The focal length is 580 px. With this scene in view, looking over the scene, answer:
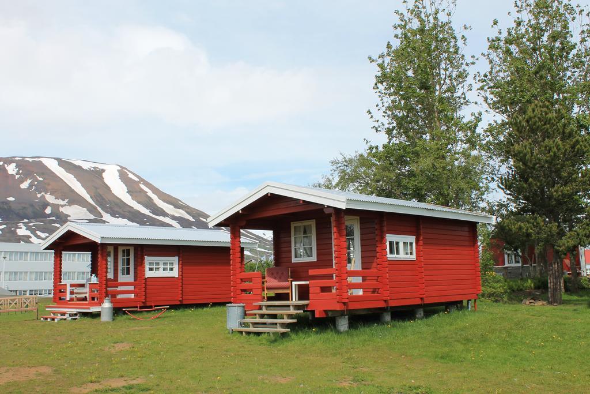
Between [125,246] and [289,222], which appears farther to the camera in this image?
[125,246]

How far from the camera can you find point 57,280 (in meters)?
24.0

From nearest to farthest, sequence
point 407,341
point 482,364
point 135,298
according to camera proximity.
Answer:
point 482,364
point 407,341
point 135,298

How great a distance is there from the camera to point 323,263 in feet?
56.6

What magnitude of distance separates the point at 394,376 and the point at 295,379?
1.73m

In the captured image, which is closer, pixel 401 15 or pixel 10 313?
pixel 10 313

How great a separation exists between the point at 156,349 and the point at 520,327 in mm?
8507

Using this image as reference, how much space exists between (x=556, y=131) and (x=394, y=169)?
12.6 m

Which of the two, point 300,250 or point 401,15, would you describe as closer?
point 300,250

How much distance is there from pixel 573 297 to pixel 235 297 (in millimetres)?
18046

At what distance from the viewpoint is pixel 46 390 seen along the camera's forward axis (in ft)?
29.8

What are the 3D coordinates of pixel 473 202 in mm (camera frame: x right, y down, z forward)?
(10315, 332, 33719)

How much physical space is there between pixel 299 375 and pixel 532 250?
131 ft

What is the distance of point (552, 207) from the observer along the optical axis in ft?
78.3

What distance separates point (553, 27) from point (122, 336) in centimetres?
2683

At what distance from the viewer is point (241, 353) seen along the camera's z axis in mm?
12602

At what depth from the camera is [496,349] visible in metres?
12.1

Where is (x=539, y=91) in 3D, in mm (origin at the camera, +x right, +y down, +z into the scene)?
(12231, -5285, 29312)

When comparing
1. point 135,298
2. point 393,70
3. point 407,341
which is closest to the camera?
point 407,341

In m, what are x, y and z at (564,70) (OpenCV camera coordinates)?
(14.03, -6.57, 30.45)

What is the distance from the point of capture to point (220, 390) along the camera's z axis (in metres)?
9.12

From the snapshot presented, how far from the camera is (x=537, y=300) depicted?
24719mm

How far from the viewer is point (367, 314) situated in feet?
56.0
